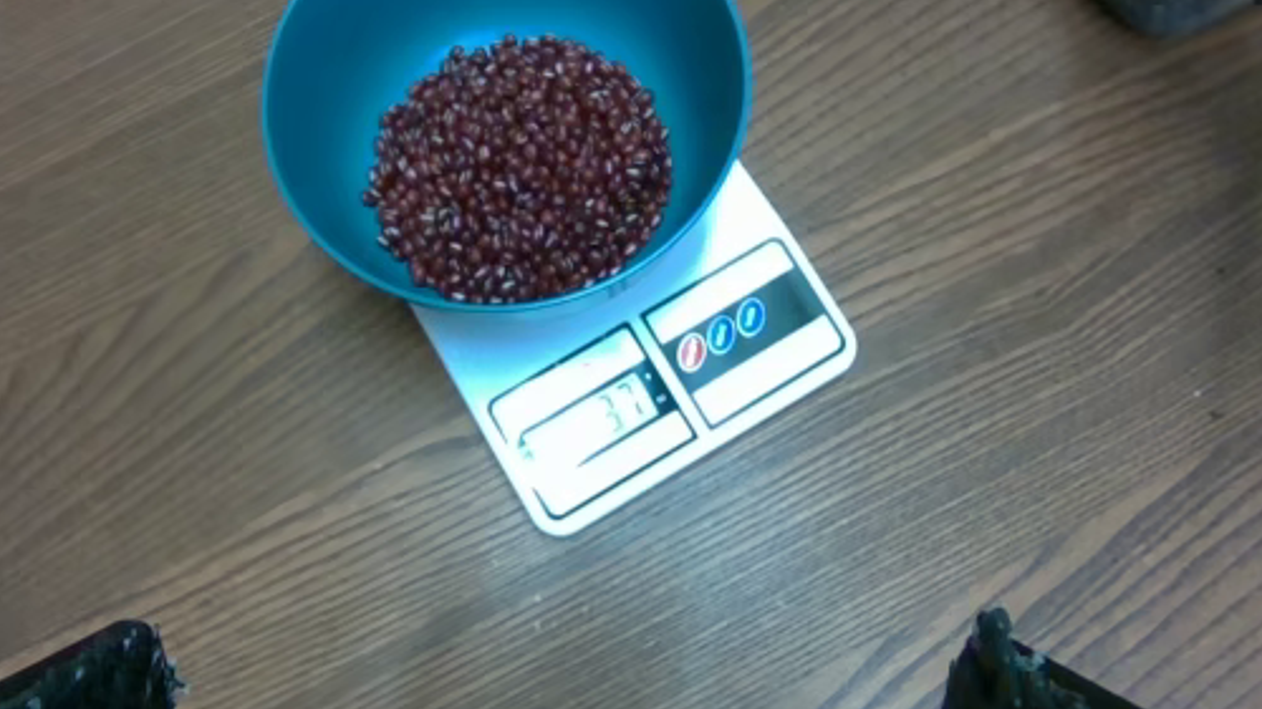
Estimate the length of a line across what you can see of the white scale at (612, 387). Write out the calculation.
Real size ≈ 15.1 cm
Edge pixels: (483, 428), (799, 249)
Size in pixels = √((799 - 483)² + (428 - 249)²) = 363 px
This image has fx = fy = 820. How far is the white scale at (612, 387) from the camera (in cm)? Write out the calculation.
Depth = focal length × real size / size in pixels = 820 × 15.1 / 363 = 34.1 cm
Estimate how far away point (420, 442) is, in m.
0.354
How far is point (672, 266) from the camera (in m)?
0.343
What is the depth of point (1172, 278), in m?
0.351
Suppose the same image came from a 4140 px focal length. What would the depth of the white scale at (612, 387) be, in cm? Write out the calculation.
Depth = focal length × real size / size in pixels = 4140 × 15.1 / 363 = 172.2 cm
